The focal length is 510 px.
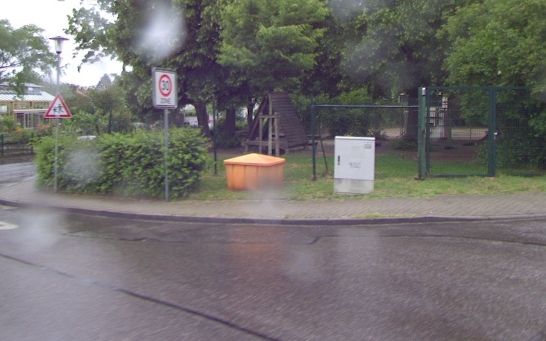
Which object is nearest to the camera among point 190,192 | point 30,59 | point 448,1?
point 190,192

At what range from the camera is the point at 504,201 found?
968cm

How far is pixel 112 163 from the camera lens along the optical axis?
13452mm

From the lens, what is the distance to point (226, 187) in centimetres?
1223

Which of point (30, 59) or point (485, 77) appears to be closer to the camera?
point (485, 77)

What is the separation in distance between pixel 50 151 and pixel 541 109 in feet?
46.4

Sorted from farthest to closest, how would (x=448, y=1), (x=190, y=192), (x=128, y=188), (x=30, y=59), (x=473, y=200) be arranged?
1. (x=30, y=59)
2. (x=448, y=1)
3. (x=128, y=188)
4. (x=190, y=192)
5. (x=473, y=200)

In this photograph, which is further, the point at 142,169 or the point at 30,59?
the point at 30,59

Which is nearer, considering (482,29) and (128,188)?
(128,188)

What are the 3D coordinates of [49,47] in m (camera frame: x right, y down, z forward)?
(-13.64, -7.15, 29.03)

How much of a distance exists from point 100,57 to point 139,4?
28.4 feet

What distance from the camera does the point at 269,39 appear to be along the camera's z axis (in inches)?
571

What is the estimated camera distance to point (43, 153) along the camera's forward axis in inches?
623

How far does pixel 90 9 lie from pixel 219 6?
14.2 meters

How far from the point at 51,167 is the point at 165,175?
204 inches

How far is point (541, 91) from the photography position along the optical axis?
13060 millimetres

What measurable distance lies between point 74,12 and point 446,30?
20.5 m

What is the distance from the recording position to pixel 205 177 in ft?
43.5

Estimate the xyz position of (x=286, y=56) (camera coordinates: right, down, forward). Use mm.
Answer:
(344, -2961, 13633)

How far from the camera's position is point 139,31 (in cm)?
1974

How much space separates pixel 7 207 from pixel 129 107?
9779mm

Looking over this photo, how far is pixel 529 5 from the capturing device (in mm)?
12593

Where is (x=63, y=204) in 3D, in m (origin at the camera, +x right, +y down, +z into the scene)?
(-5.29, 0.85, 12.41)
